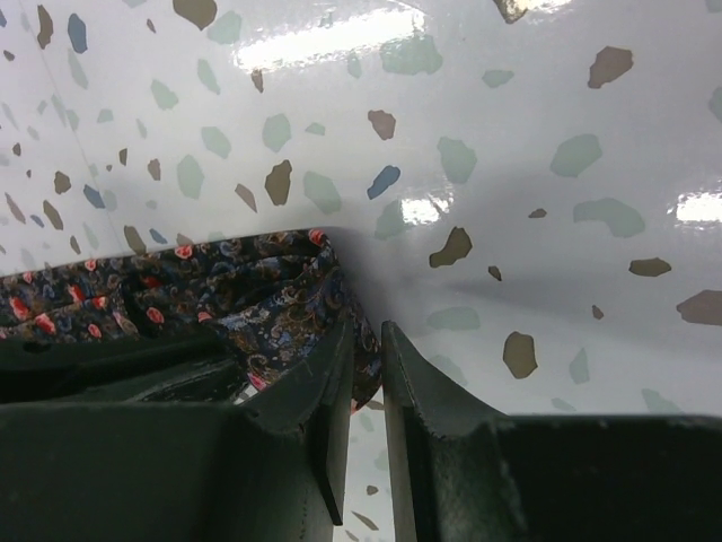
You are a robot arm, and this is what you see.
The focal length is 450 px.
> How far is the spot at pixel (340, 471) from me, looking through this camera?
10.0 centimeters
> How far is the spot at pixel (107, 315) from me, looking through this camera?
26.4 centimeters
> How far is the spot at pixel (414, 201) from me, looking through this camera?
15.5 centimeters
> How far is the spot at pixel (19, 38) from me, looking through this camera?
20.8 centimeters
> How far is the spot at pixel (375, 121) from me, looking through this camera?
14.8 centimeters
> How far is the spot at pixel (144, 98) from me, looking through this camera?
19.0 centimeters
